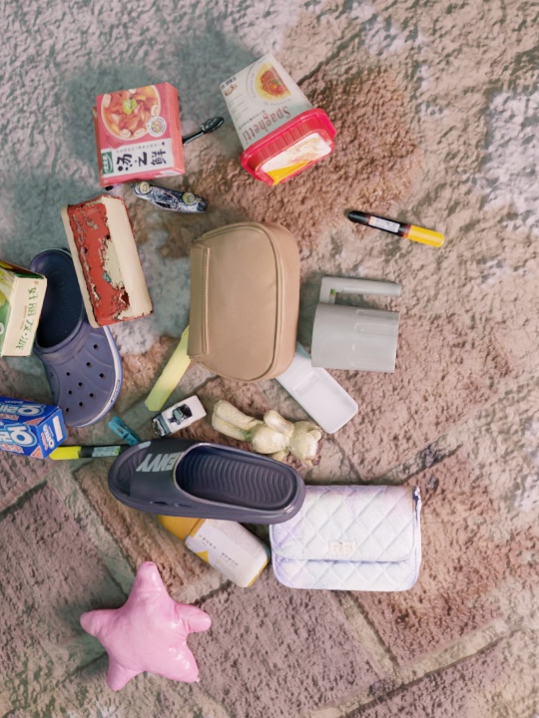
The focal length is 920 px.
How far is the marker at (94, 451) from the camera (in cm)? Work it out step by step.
Opposite edges: (50, 453), (125, 450)
Physical size across the view ≈ 10.7 cm
Apparent size = √((125 - 50)² + (453 - 450)²) = 75 px
Distance = focal length × physical size / apparent size = 920 × 10.7 / 75 = 131.3 cm
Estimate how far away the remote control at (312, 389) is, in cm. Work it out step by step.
Opposite edges: (293, 357), (351, 419)
Physical size across the view ≈ 11.2 cm
Apparent size = √((351 - 293)² + (419 - 357)²) = 85 px
Distance = focal length × physical size / apparent size = 920 × 11.2 / 85 = 121.2 cm
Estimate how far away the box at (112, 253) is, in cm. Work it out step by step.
Opposite edges: (89, 200), (122, 322)
Physical size across the view ≈ 16.9 cm
Apparent size = √((122 - 89)² + (322 - 200)²) = 126 px
Distance = focal length × physical size / apparent size = 920 × 16.9 / 126 = 123.4 cm
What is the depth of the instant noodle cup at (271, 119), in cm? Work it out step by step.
Opposite edges: (240, 71), (303, 171)
Physical size across the view ≈ 14.7 cm
Apparent size = √((303 - 240)² + (171 - 71)²) = 118 px
Distance = focal length × physical size / apparent size = 920 × 14.7 / 118 = 114.6 cm
